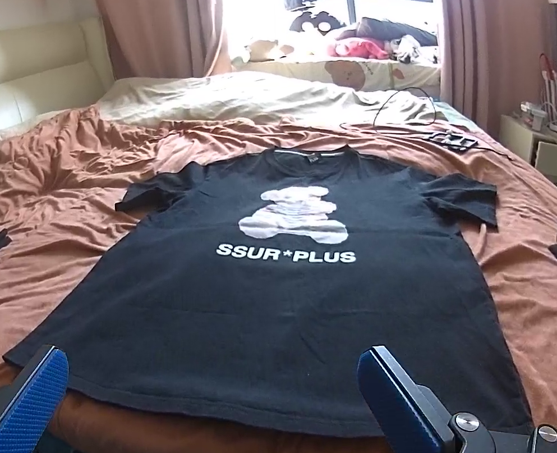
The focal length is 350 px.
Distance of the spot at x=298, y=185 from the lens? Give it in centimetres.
77.5 cm
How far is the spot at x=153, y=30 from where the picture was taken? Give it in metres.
1.612 m
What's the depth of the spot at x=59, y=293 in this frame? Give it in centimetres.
47.3 cm
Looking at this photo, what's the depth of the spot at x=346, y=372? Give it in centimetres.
32.7 cm
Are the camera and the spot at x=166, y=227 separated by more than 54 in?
no
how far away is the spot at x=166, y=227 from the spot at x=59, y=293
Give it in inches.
8.9 in
